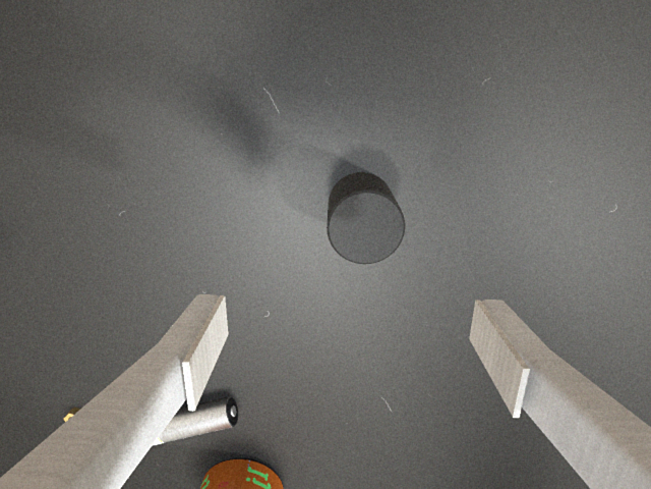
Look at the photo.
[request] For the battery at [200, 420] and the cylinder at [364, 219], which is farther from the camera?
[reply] battery
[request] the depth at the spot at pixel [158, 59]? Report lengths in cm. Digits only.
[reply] 21.5
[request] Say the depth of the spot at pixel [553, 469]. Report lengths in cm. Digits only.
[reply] 31.7
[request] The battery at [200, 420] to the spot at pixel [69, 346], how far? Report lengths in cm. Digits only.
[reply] 10.7
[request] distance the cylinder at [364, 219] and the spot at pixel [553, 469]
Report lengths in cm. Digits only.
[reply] 27.7
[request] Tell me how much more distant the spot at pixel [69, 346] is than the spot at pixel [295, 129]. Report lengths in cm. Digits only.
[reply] 5.8
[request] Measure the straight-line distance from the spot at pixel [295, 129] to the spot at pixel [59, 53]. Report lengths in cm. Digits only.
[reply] 13.2
